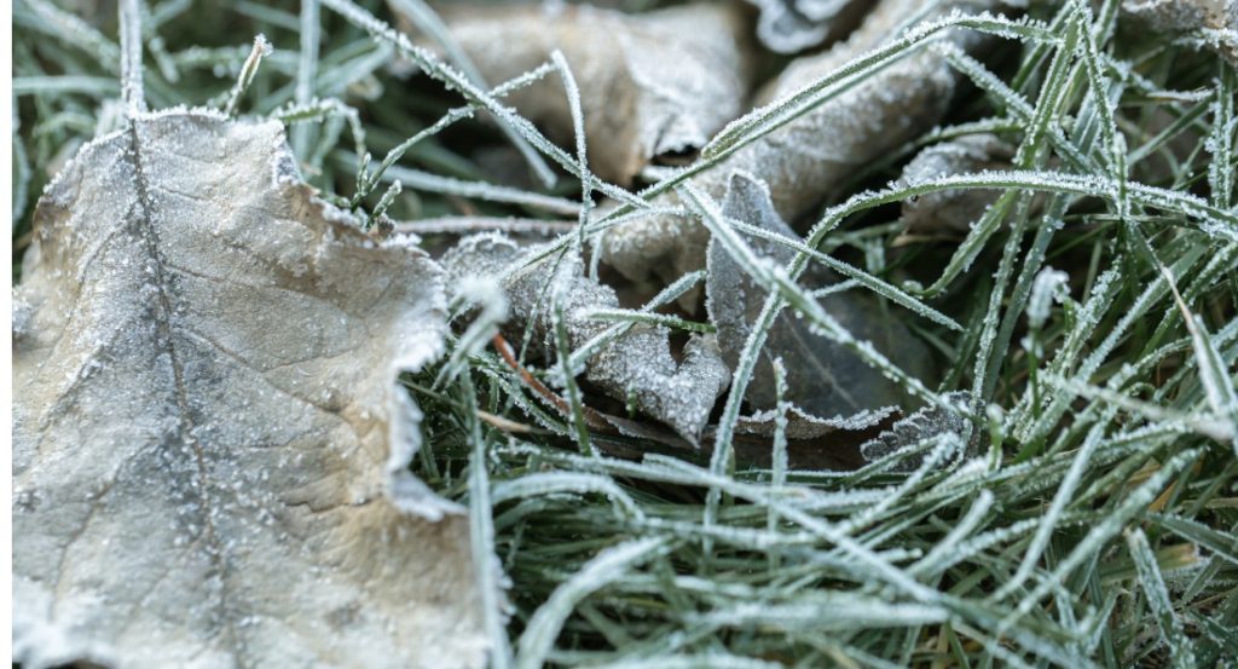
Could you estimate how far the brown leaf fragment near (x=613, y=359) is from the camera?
25.3 centimetres
